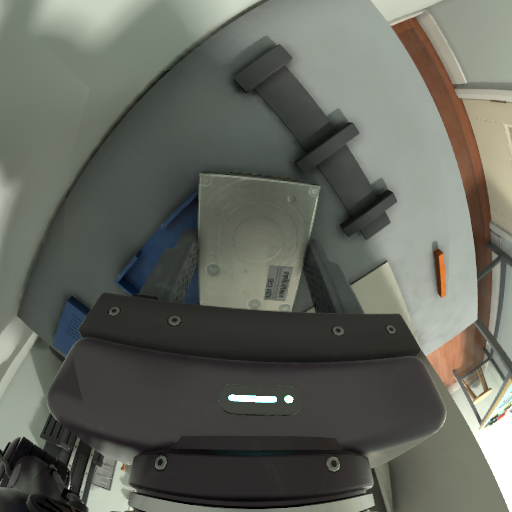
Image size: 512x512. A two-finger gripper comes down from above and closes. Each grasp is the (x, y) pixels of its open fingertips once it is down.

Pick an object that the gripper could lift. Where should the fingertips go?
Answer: [[291, 175], [357, 118]]

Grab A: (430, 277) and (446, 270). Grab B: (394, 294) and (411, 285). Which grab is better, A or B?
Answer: A

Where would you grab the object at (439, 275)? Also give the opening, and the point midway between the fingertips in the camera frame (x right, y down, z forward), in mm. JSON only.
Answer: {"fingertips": [[428, 279], [448, 267]], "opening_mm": 30, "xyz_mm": [201, 19, 218]}

